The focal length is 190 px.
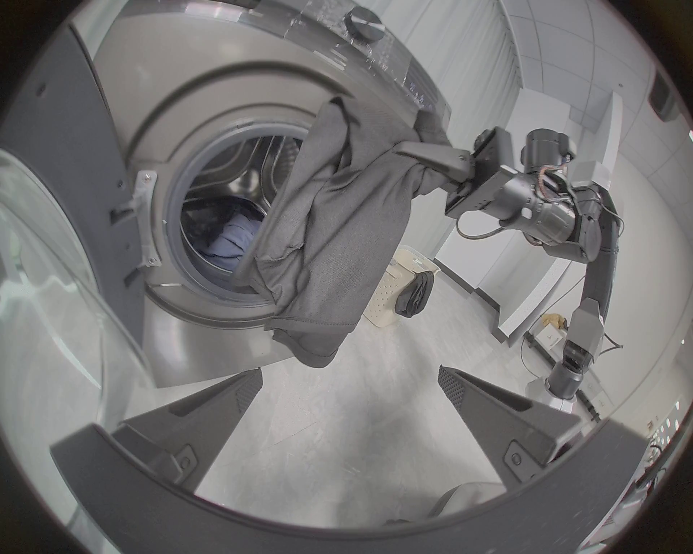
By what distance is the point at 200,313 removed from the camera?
285 millimetres

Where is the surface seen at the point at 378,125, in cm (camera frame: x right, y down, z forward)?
(2.7, -12.8, 13.0)

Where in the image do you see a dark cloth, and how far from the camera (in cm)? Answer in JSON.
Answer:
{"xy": [415, 294], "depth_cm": 75.4}

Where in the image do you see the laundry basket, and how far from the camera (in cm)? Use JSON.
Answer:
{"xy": [389, 285], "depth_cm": 82.6}

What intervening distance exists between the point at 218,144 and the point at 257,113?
61 mm

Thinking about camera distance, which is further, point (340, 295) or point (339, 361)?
point (339, 361)

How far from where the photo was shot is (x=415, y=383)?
0.723m

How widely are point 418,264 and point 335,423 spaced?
938 mm

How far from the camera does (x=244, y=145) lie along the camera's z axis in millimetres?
380

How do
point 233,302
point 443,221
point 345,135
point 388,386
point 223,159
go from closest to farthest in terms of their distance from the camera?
point 345,135 → point 233,302 → point 223,159 → point 388,386 → point 443,221

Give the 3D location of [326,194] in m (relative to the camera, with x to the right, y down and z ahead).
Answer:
(-0.019, -0.075, 0.160)

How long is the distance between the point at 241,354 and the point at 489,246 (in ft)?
8.503

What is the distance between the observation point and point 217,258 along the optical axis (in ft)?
1.313

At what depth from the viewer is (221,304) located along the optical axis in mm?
304

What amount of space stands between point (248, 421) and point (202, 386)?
0.160 metres

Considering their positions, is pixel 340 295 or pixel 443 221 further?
pixel 443 221

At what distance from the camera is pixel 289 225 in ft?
0.542

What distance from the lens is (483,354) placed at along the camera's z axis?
113.2 cm

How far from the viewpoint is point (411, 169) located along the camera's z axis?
15.1cm
